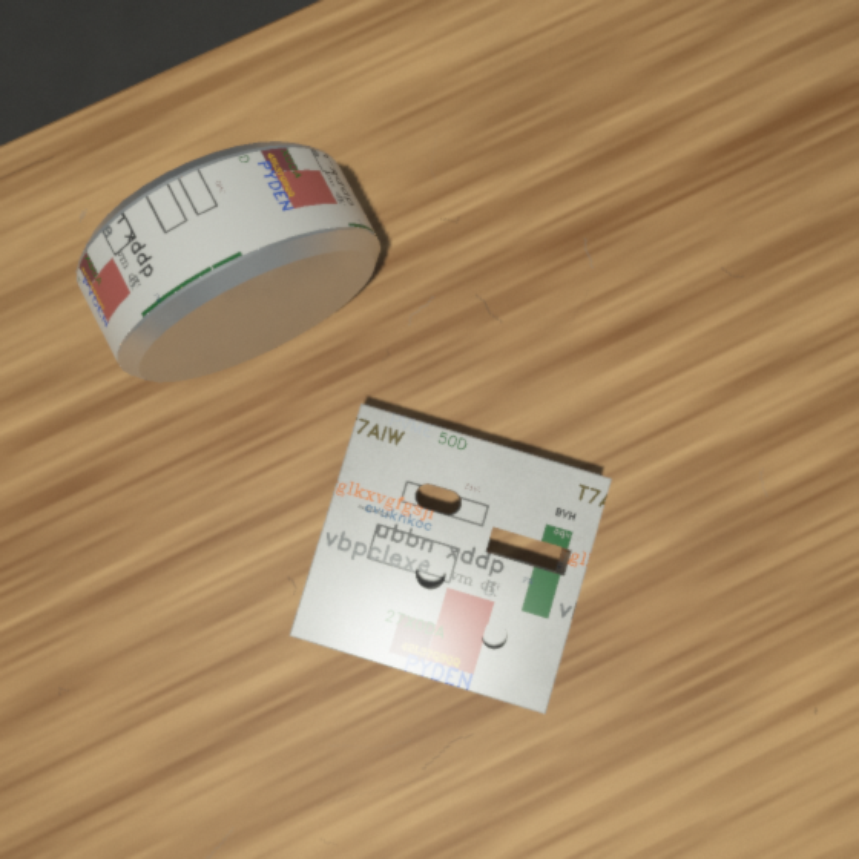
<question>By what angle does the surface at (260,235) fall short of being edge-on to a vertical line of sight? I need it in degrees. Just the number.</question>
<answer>73</answer>
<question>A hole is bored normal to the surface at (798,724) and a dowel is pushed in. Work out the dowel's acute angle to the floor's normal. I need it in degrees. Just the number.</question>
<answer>0</answer>
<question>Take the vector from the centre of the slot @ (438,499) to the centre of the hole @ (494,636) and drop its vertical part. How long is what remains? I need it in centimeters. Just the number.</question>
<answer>5</answer>
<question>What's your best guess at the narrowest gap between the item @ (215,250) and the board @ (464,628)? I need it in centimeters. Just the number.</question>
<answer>3</answer>
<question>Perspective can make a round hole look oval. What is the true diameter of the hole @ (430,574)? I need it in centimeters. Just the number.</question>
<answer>1</answer>
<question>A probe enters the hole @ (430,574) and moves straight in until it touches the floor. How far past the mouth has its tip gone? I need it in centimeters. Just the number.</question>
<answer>1</answer>
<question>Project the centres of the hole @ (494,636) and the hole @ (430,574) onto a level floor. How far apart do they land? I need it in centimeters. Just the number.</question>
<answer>3</answer>
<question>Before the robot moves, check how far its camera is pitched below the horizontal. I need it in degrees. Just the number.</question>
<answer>85</answer>
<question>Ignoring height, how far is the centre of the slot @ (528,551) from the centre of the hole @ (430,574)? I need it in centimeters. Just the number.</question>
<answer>3</answer>
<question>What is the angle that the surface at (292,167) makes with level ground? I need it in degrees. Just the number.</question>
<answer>43</answer>
